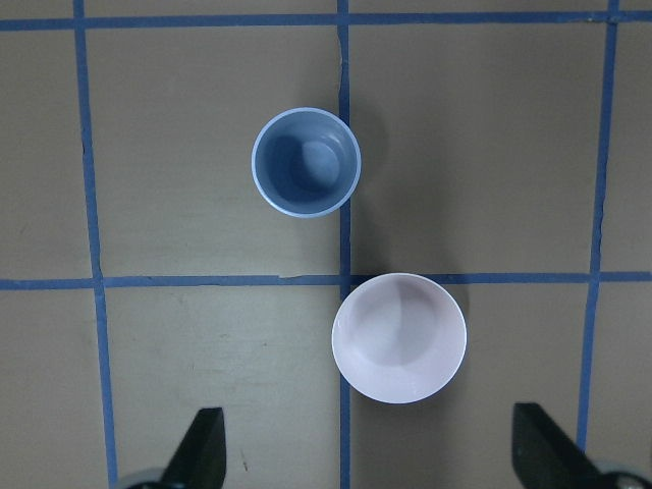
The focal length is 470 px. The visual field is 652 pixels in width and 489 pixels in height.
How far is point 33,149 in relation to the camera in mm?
440

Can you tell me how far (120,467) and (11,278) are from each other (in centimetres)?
21.9

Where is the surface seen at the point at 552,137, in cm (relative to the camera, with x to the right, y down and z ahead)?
(20.7, -10.1, 43.6)

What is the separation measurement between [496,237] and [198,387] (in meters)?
0.327

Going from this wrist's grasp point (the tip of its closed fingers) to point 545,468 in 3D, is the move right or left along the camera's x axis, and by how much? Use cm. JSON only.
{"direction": "right", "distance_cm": 4.4}

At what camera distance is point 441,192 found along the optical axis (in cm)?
44.4

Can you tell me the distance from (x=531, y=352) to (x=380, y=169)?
23.4cm

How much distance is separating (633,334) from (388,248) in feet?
0.840

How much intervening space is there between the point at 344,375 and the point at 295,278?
102 mm

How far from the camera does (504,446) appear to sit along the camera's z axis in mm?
480

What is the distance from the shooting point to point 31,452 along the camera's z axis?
1.587 feet

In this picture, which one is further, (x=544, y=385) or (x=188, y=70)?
(x=544, y=385)

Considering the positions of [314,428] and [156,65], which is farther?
[314,428]

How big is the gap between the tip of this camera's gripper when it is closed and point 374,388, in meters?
0.288

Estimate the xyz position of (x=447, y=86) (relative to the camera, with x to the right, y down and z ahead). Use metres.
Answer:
(0.108, -0.146, 0.430)

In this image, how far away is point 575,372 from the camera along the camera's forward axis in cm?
46.8

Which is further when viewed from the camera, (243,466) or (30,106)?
(243,466)

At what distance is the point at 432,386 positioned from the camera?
429 mm

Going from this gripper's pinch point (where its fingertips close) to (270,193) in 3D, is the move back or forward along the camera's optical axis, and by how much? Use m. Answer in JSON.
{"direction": "forward", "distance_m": 0.203}

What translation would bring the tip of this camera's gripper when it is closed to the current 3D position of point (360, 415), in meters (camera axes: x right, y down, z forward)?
(0.019, 0.113, 0.316)

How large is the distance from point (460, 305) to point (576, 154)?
0.578ft

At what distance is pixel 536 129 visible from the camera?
43.5 cm

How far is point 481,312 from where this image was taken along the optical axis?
46.0cm

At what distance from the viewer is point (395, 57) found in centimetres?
42.7

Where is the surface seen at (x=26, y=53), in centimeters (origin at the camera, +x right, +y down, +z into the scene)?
(-27.5, -17.6, 42.8)
